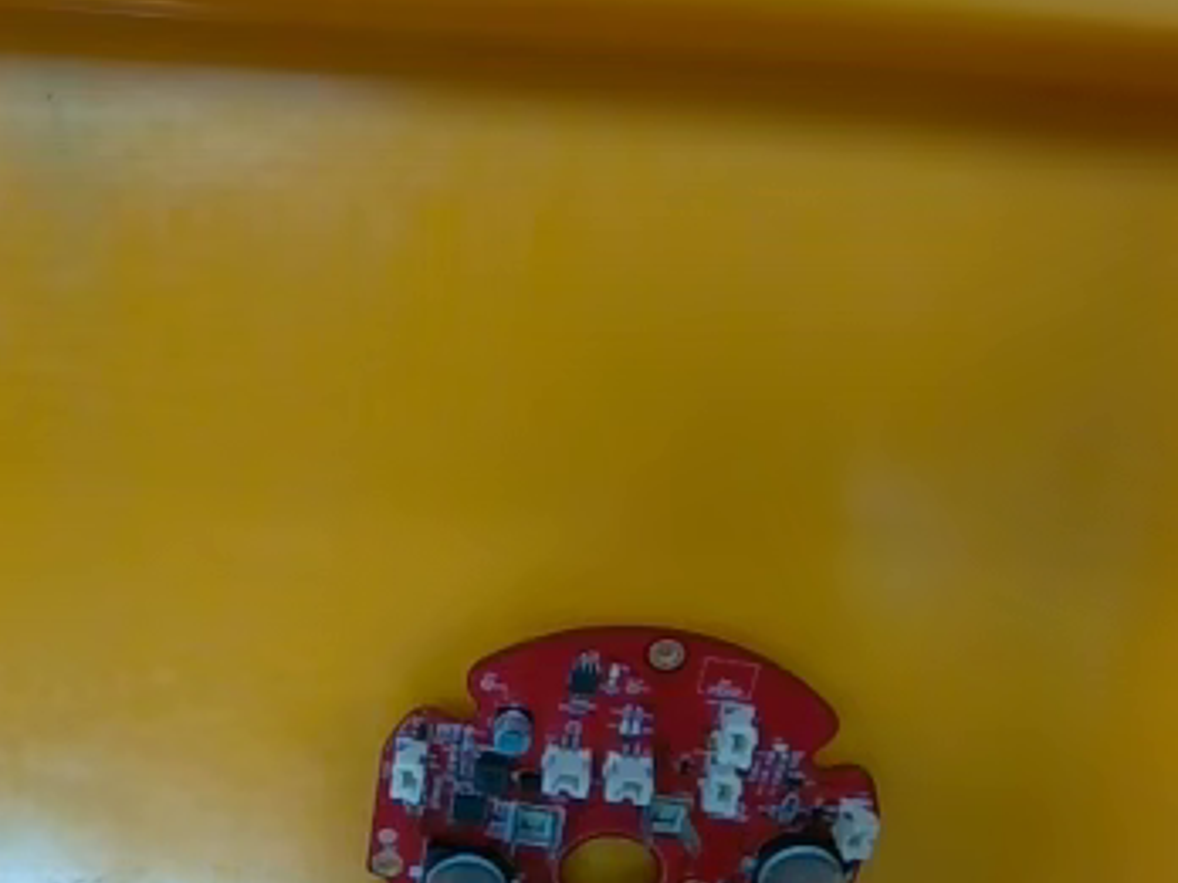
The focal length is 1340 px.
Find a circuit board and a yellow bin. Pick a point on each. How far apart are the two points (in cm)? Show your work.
Circuit board: at (709, 759), depth ≈ 23.5 cm
Yellow bin: at (157, 204), depth ≈ 21.4 cm
Difference in the image plane ≈ 13.1 cm
Depth difference = 23.5 - 21.4 = 2.1 cm
Distance = sqrt(difference in the image plane^2 + depth difference^2) = sqrt(13.1^2 + 2.1^2) = 13.3 cm
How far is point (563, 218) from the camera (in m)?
0.21
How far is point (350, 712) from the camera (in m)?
0.25
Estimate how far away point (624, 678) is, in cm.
23.0
